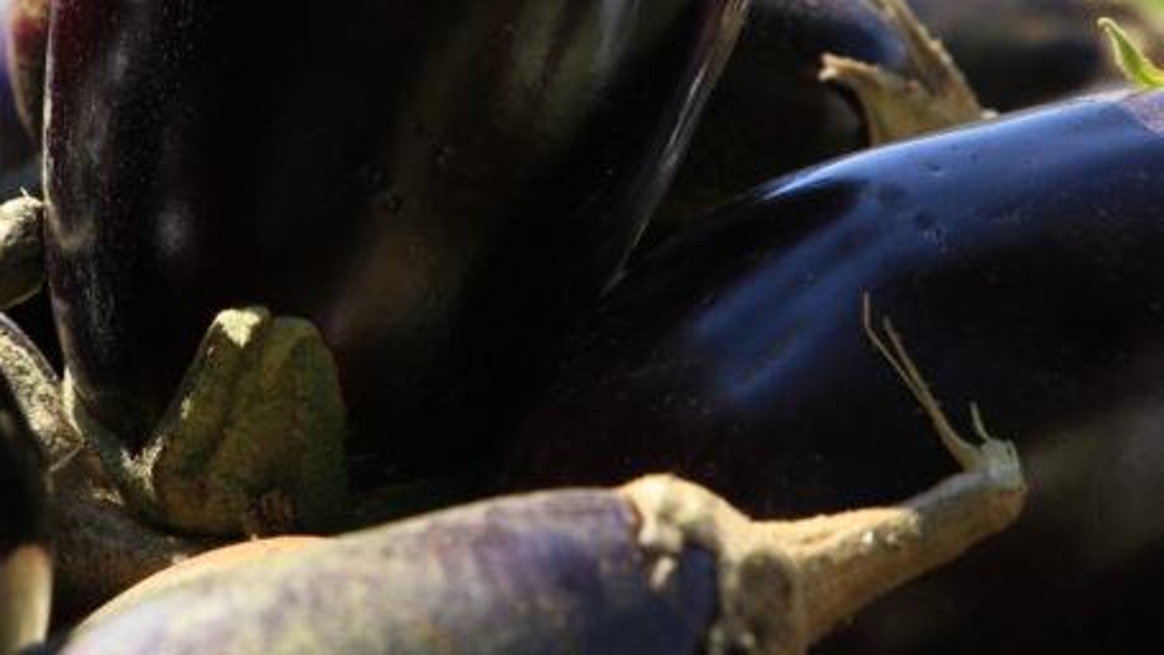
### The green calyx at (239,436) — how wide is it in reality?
0.037 meters

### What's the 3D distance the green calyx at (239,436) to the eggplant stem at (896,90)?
0.179 meters

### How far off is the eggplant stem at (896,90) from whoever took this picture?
0.742 meters

